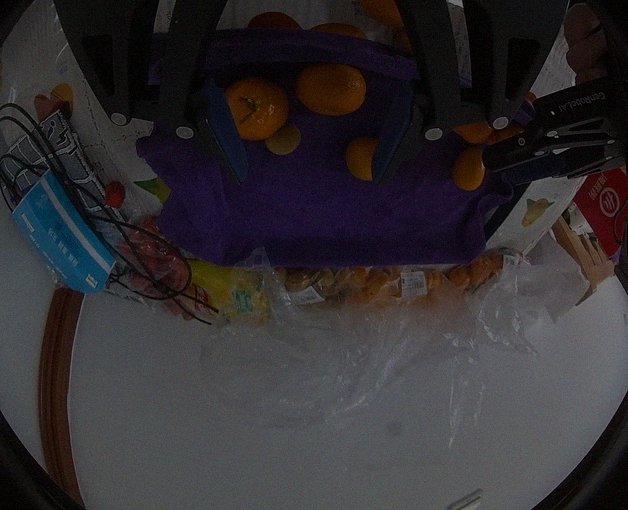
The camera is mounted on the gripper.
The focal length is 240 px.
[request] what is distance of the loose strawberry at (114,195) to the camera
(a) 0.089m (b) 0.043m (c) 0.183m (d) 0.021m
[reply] (c)
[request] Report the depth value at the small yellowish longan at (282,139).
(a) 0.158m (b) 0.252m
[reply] (a)
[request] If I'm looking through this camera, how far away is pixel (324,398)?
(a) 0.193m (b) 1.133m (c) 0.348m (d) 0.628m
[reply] (a)
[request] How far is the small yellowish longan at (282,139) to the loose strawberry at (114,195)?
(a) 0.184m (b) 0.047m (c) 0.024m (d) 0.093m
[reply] (a)
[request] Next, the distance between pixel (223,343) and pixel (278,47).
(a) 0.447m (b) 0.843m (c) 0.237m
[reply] (c)
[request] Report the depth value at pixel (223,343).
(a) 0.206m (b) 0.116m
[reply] (a)
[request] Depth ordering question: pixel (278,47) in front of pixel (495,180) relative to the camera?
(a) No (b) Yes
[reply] (b)
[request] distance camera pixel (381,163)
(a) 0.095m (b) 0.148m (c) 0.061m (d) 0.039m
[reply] (a)
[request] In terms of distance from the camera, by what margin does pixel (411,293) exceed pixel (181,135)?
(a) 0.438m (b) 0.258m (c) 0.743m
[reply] (b)
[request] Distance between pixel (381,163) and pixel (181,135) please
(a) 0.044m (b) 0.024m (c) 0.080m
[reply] (c)
